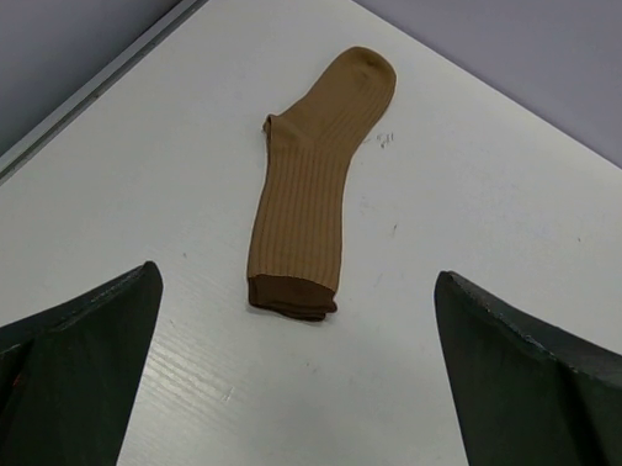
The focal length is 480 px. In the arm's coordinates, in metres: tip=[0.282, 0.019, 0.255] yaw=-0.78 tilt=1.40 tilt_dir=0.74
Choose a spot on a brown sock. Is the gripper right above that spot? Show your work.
Brown sock: pixel (313, 139)
Spot straight below the gripper: (206, 400)
Gap right in the image ≈ 0.070 m
Gap up in the image ≈ 0.241 m
Image right, in the arm's axes = (cos(yaw), sin(yaw)) = (cos(-0.78), sin(-0.78)) = (0.711, -0.703)
Image up, in the arm's axes = (-sin(yaw), cos(yaw)) = (0.703, 0.711)
Move = gap right × image right + gap up × image up = 0.070 × (0.711, -0.703) + 0.241 × (0.703, 0.711) = (0.219, 0.122) m
New position = tip + move = (0.282, 0.019) + (0.219, 0.122) = (0.501, 0.141) m
Distance to move = √(0.219² + 0.122²) = 0.251 m
Lined up (within 0.02 m)? 0.251 ≥ 0.02, so no
